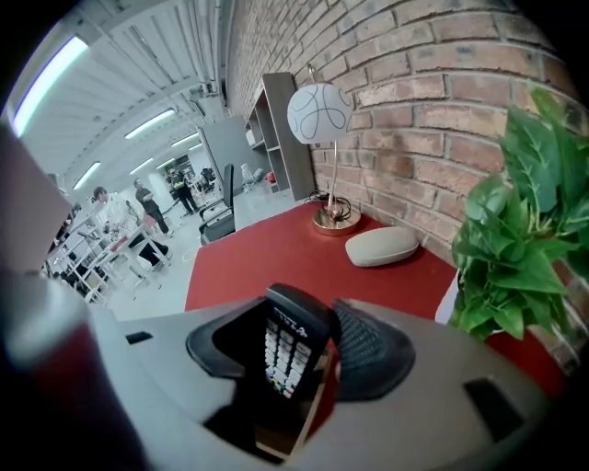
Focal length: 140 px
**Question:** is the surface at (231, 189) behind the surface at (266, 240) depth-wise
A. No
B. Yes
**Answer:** B.

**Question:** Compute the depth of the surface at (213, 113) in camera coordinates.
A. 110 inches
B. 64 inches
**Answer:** A.

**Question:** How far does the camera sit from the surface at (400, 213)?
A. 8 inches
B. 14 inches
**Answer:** B.

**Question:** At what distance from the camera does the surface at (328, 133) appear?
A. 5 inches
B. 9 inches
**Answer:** B.

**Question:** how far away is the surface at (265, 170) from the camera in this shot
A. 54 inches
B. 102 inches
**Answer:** A.

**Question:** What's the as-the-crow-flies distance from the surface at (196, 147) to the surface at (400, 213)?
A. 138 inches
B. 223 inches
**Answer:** B.

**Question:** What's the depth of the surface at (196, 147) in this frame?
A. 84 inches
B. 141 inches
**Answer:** B.

